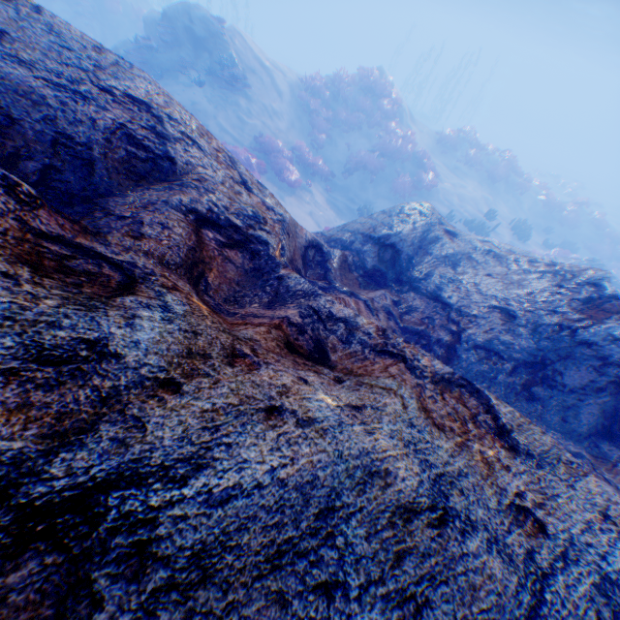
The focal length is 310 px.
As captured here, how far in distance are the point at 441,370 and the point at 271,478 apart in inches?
81.7

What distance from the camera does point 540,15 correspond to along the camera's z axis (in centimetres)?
3534

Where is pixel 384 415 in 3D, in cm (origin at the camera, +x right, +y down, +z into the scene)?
(46, 65, 193)

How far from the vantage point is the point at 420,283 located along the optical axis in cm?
604

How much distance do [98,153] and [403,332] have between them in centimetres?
456

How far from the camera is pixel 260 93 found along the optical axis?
1543 cm

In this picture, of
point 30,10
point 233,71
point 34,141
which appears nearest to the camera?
point 34,141

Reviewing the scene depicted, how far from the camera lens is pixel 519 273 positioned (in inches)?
246

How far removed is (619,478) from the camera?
3363 millimetres

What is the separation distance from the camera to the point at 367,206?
16156mm

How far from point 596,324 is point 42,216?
242 inches

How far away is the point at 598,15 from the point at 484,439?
4475cm

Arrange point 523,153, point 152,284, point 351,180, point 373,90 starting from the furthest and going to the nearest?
point 523,153, point 373,90, point 351,180, point 152,284

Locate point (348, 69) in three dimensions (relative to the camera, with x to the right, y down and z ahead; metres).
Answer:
(7.89, -49.63, 63.91)

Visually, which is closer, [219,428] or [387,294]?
[219,428]

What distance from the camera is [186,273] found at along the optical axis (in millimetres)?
2455

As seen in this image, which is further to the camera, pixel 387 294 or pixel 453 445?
pixel 387 294

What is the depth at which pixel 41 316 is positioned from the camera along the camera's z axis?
1282 millimetres

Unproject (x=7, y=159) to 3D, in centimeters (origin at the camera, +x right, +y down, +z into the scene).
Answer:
(-216, -107, 221)

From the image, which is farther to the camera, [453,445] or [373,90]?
[373,90]

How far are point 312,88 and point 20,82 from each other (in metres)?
18.7

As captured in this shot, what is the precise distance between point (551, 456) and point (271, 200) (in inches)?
152

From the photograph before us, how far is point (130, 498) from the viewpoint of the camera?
3.64 ft
